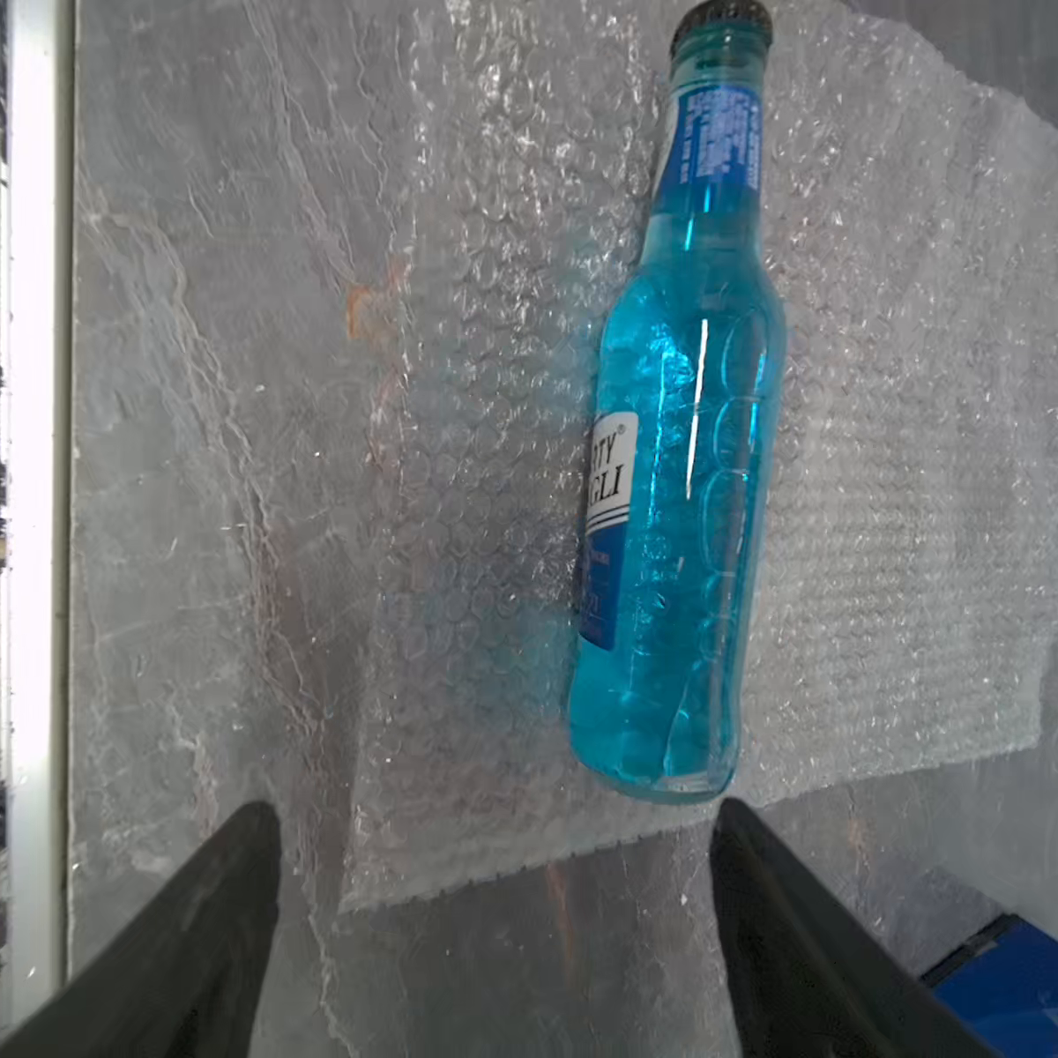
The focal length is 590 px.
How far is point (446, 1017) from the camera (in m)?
0.21
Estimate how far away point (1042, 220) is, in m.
0.30
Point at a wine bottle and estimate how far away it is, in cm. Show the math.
Pixel: (680, 512)
Endpoints: (593, 388), (779, 410)
Span in pixels = √((779 - 593)² + (410 - 388)²) = 187 px
Actual span ≈ 5.4 cm
Depth = focal length · actual span / span in pixels = 590 · 5.4 / 187 = 17.0 cm
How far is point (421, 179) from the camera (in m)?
0.17
